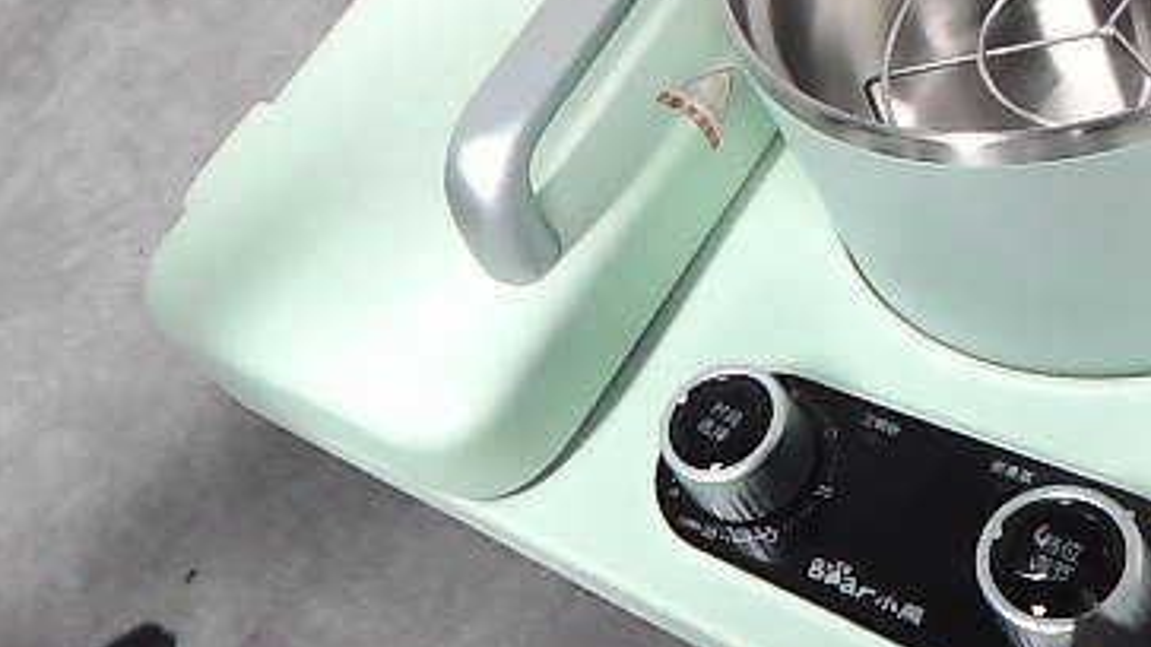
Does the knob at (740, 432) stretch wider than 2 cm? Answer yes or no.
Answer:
Yes.
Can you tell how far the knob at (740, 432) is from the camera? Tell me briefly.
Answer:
33.4 cm, roughly.
